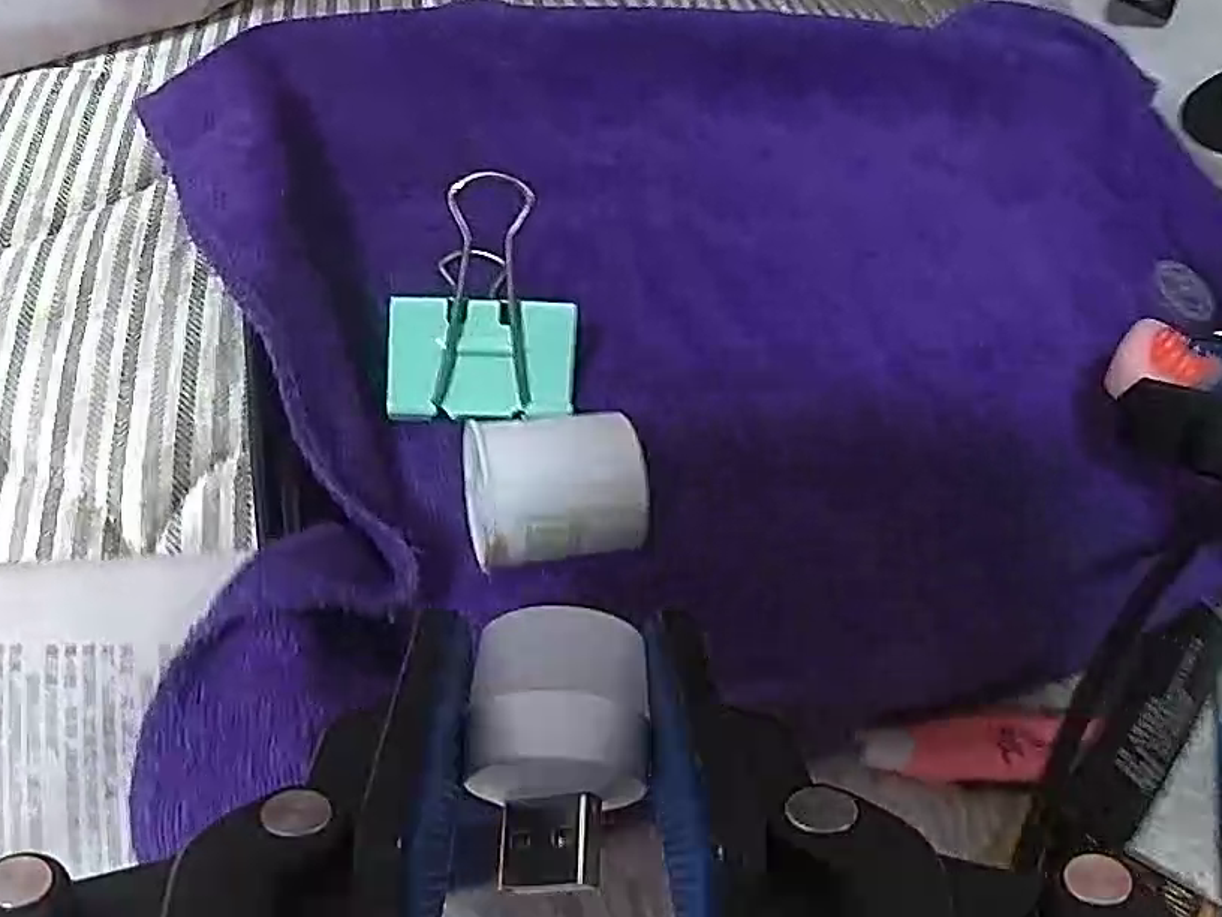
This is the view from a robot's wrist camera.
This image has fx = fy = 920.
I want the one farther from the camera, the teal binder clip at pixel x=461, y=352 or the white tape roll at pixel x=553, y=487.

The teal binder clip

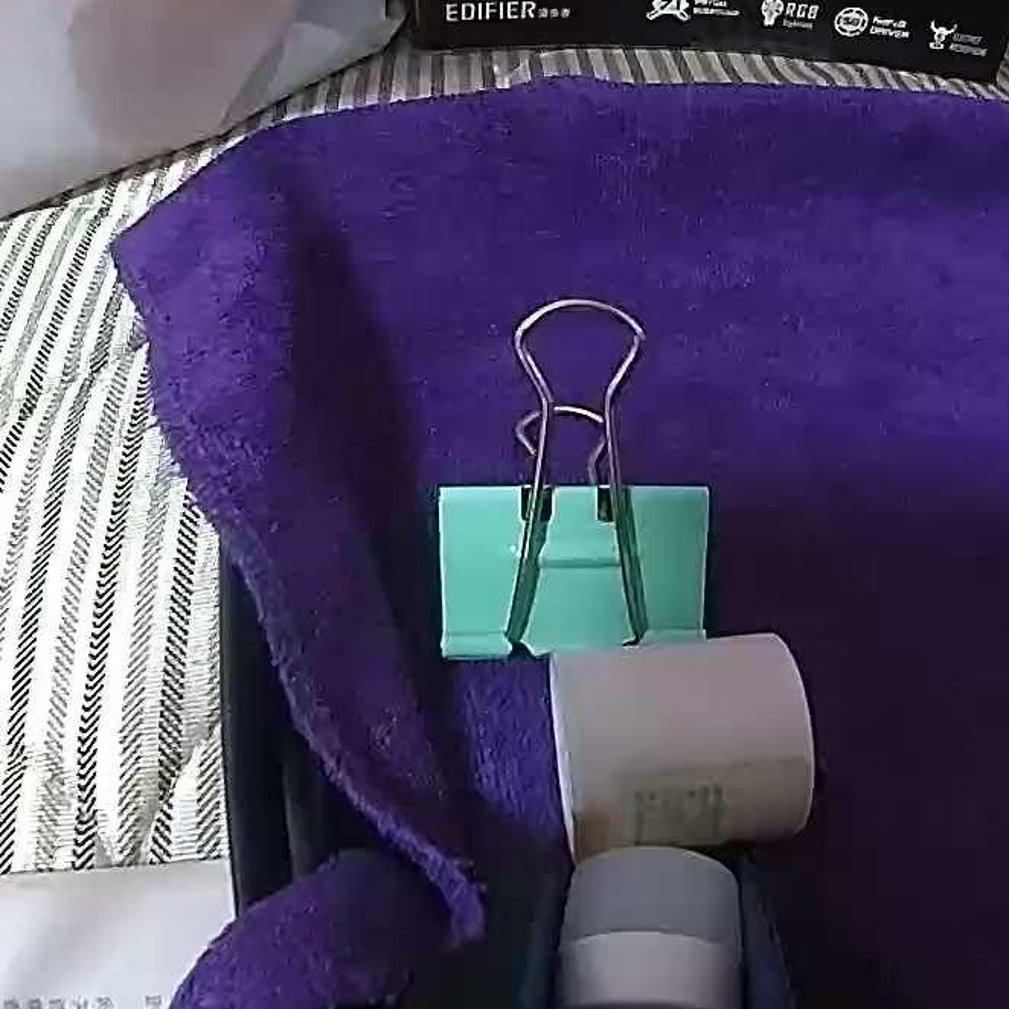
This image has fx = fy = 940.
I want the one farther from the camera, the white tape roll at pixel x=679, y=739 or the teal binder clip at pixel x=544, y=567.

The teal binder clip

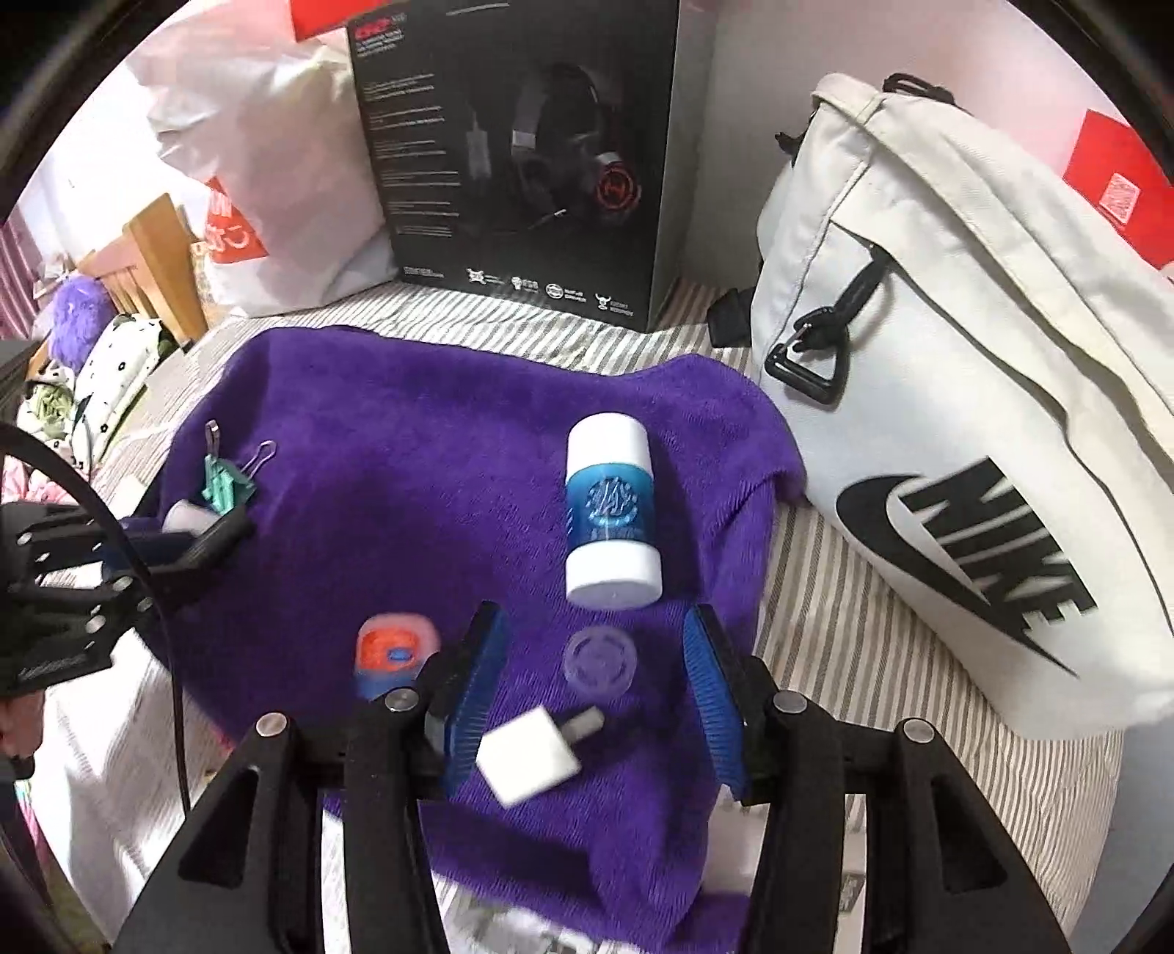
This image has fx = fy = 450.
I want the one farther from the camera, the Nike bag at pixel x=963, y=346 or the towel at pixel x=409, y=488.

The towel

